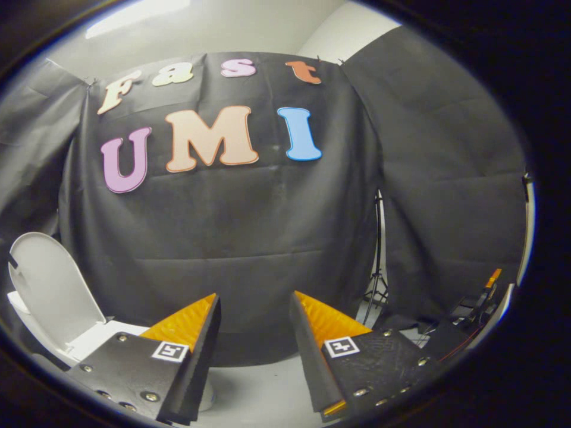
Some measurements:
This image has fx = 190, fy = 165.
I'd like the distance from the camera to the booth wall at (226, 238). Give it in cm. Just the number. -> 72.4
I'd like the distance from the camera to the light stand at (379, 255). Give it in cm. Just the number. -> 98.1
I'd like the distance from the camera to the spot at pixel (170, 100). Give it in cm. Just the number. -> 66.5
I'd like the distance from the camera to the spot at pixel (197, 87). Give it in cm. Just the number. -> 70.7
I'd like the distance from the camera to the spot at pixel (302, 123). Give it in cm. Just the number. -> 83.7
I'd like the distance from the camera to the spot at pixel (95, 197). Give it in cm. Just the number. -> 61.2
